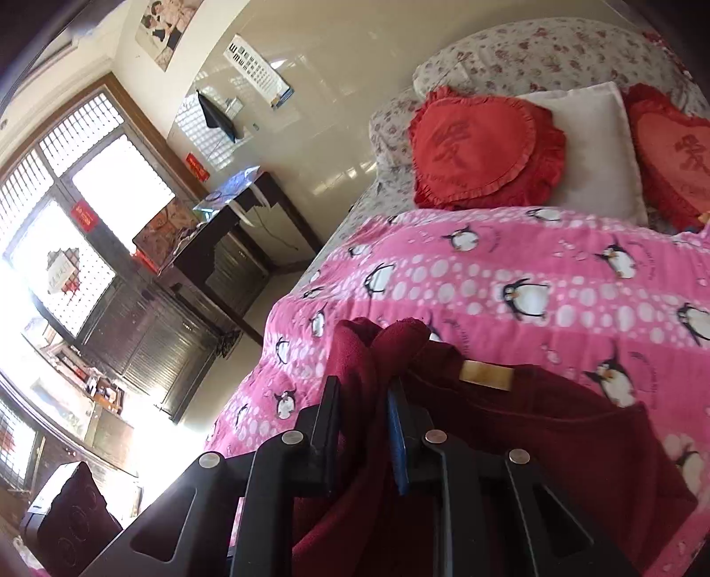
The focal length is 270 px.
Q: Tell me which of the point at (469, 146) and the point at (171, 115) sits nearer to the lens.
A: the point at (469, 146)
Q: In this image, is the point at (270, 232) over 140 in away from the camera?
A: no
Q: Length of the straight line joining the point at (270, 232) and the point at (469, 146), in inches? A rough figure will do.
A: approximately 72 in
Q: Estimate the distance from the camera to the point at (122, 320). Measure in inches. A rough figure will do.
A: approximately 62 in
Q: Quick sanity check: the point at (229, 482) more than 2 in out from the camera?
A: yes
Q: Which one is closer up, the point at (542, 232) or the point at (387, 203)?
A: the point at (542, 232)
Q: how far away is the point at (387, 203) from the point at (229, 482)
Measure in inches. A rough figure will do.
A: approximately 31 in
